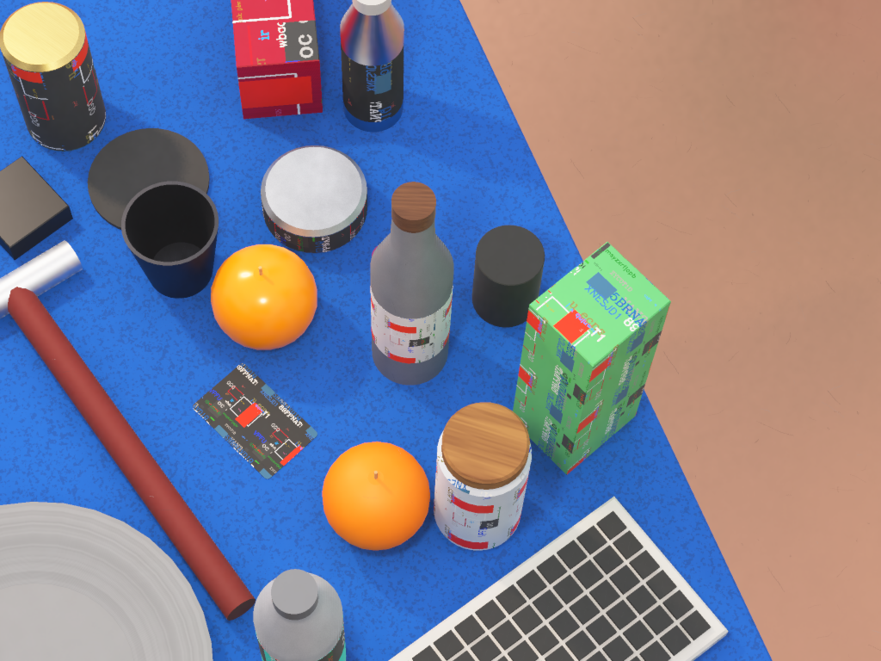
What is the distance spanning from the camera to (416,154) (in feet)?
4.826

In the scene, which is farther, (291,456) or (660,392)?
(660,392)

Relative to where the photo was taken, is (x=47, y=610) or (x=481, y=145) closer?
(x=47, y=610)

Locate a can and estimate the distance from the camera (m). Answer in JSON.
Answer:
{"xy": [53, 75], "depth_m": 1.364}

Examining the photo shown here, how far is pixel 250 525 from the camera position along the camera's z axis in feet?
4.342

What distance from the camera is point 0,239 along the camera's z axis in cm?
140.7

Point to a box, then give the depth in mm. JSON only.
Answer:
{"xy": [588, 355], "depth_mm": 1176}

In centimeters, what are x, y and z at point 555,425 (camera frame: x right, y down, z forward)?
(8.4, 7.0, 129.9)

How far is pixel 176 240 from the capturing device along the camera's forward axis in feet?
4.663

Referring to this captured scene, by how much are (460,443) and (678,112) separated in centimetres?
128.8

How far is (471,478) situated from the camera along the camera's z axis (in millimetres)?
1199

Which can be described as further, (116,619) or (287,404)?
(287,404)

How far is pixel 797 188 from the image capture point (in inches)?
92.69

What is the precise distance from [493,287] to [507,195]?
0.135 m

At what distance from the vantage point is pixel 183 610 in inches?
50.15

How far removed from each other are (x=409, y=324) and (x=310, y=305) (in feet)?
0.336

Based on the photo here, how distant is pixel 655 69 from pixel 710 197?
21.2 cm

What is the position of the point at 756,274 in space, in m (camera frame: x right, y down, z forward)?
(0.409, -0.072, 2.295)

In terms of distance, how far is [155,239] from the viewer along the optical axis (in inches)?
55.39
